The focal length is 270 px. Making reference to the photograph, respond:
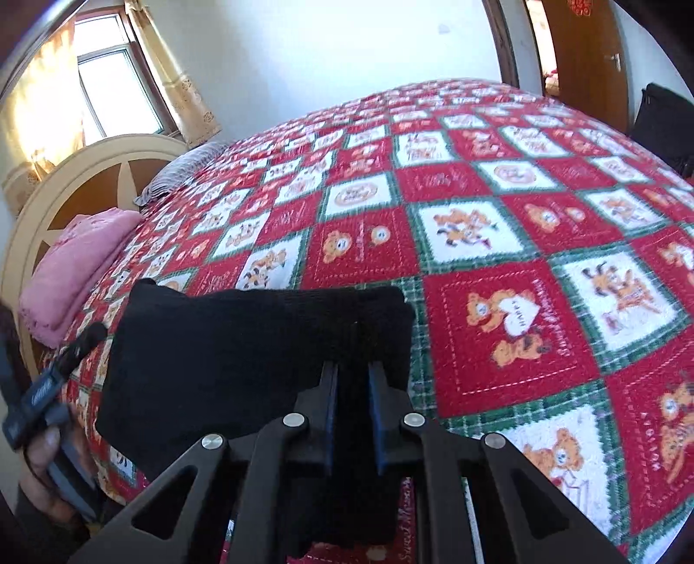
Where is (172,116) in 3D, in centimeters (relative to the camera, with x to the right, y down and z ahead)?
(-125.2, -129.0, 122.9)

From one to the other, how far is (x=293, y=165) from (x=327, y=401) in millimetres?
510

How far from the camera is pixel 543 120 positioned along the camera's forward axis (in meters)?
0.349

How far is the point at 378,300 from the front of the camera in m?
0.149

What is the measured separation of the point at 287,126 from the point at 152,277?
3.320ft

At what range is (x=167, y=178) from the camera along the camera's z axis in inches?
38.37

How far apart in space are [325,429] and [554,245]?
202 mm

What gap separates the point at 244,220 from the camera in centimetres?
36.8

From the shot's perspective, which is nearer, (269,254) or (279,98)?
(269,254)

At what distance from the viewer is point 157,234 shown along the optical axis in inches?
20.94

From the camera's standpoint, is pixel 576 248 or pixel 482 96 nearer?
pixel 576 248

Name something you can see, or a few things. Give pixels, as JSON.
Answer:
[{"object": "pants", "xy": [243, 347]}]

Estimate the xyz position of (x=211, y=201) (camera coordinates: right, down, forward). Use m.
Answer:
(-0.307, -0.215, 0.504)

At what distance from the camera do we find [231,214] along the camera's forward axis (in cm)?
40.6

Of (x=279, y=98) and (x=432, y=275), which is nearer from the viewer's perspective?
(x=432, y=275)

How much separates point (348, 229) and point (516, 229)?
0.152 m

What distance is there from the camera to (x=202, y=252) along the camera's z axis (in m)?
0.339

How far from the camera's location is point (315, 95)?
68.81 inches
